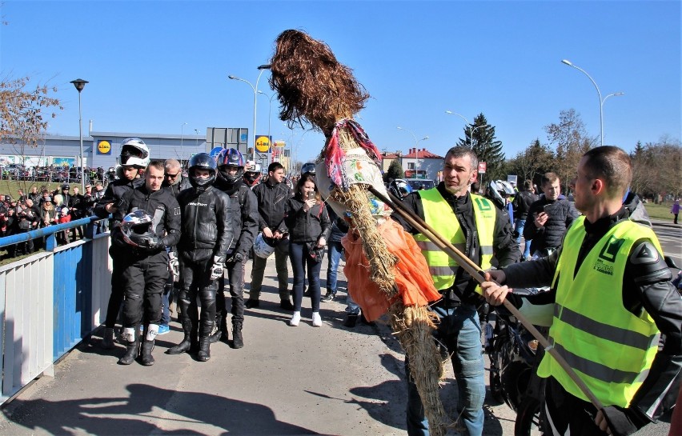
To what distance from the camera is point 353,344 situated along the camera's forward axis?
21.4ft

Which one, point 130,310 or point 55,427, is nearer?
point 55,427

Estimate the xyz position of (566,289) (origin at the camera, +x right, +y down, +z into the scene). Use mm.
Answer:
(1041, 329, 2541)

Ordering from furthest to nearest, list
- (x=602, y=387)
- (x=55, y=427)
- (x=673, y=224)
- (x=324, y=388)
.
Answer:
(x=673, y=224)
(x=324, y=388)
(x=55, y=427)
(x=602, y=387)

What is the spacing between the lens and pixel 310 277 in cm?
745

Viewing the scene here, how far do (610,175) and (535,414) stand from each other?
78.7 inches

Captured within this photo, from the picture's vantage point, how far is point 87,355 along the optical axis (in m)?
5.59

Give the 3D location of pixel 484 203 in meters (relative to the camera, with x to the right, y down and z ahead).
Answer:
(1.01, -0.10, 3.88)

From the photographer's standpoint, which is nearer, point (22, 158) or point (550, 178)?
point (550, 178)

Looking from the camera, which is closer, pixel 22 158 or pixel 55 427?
pixel 55 427

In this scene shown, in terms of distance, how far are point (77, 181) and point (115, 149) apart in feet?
95.2

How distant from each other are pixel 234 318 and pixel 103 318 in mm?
1573

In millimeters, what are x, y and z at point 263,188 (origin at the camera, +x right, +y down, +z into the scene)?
(-1187, -455, 8453)

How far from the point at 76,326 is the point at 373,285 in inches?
149

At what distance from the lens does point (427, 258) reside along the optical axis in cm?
363

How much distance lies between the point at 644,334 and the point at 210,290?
4.40m

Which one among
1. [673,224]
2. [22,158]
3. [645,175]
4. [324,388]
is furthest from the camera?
[645,175]

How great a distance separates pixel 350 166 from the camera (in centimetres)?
316

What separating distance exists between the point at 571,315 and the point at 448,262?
1.22m

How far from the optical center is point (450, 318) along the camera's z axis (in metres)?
3.60

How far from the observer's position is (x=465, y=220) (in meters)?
3.76

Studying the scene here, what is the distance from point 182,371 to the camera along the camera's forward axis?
211 inches

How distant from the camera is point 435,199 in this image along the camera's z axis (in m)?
3.79
